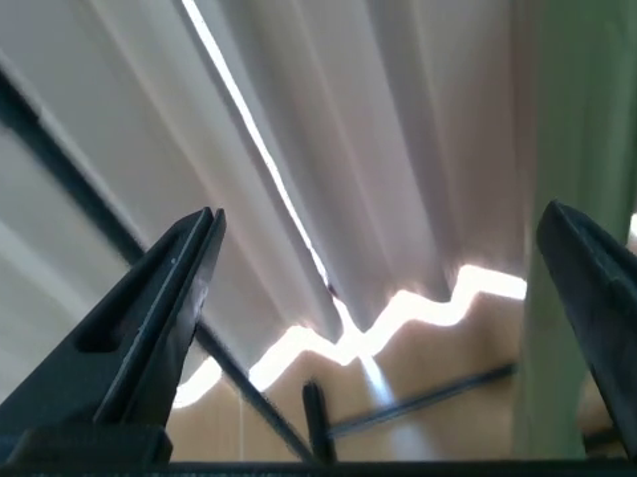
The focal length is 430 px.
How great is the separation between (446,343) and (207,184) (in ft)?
1.90

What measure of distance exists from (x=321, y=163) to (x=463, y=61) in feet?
0.75

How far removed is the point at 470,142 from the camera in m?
0.62

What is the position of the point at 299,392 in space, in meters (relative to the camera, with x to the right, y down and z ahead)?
(-0.039, 0.321, 0.905)

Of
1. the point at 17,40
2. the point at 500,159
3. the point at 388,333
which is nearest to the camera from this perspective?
the point at 17,40

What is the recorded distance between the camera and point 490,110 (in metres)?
0.59

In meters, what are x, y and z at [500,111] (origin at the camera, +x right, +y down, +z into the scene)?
(0.259, -0.180, 0.598)

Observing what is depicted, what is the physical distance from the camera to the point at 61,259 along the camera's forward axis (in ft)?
2.15

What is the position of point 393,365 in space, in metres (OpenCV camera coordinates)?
(0.156, 0.262, 0.891)

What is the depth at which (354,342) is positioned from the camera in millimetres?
888

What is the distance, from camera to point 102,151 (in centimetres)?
56.7

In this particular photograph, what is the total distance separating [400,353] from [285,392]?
25.3cm

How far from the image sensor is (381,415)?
829mm

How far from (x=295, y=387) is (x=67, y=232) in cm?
52.9

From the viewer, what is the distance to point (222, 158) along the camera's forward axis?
58.0cm

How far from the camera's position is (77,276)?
0.68 meters

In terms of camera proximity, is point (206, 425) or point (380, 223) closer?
point (380, 223)

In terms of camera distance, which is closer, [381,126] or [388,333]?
[381,126]

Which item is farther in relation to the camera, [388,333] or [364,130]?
[388,333]

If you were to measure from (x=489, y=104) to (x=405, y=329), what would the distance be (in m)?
0.52

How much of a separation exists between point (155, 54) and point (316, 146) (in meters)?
0.22

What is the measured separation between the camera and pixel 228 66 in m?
0.51

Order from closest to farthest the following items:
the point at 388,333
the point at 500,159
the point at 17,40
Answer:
1. the point at 17,40
2. the point at 500,159
3. the point at 388,333
